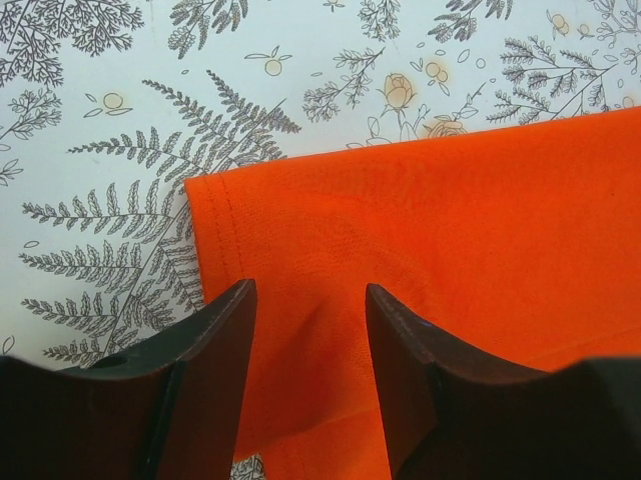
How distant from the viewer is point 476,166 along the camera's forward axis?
0.197m

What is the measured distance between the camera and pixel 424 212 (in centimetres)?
18.9

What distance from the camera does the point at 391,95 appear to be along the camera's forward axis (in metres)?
0.202

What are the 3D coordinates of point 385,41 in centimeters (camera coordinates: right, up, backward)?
(3.8, 10.6, -20.5)

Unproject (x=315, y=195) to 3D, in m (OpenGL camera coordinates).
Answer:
(0.001, 0.021, -0.173)

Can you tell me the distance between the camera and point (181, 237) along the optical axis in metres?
0.168

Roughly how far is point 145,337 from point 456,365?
0.426 feet

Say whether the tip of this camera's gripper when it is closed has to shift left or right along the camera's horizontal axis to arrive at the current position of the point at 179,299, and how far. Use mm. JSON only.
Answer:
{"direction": "left", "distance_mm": 54}

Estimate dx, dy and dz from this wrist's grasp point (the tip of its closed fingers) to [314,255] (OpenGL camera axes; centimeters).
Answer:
(0.2, 1.3, -2.0)

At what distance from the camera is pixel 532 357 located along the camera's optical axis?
199mm

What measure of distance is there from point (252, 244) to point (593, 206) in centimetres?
19.2

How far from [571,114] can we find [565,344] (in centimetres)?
13.6

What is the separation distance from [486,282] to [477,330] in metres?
0.024

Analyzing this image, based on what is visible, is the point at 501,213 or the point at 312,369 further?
the point at 501,213

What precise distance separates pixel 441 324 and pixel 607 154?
14.4 centimetres

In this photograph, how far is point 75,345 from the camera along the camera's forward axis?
153 millimetres

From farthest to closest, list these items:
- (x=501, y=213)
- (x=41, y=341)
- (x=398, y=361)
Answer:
(x=501, y=213), (x=41, y=341), (x=398, y=361)

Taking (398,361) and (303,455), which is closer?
(398,361)

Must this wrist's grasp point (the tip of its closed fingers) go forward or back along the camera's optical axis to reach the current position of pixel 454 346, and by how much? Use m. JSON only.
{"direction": "back", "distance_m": 0.064}

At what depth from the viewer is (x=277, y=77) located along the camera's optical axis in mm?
187

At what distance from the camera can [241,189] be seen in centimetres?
16.4

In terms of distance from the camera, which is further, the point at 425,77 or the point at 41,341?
the point at 425,77

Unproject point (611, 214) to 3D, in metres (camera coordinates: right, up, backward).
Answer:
(0.170, 0.017, -0.221)

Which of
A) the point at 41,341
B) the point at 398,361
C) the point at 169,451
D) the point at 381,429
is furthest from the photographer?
the point at 381,429

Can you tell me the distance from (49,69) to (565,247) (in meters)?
0.262

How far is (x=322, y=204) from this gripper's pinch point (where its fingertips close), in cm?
4.3

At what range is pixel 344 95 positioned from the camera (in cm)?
19.5
